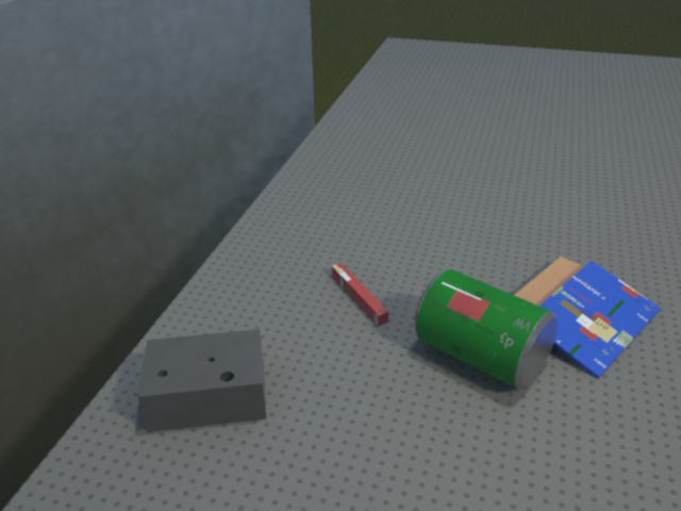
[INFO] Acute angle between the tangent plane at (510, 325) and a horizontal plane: 32°
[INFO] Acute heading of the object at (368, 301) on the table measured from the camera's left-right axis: 61°
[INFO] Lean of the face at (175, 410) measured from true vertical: 0°
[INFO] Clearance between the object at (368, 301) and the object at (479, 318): 42 millimeters
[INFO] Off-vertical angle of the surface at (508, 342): 37°
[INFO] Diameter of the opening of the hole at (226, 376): 12 millimeters
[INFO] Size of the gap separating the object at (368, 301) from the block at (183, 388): 122 millimeters
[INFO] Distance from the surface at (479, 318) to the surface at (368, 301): 138 millimeters
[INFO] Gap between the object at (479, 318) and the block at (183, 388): 142 millimeters
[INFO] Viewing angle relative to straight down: 56°
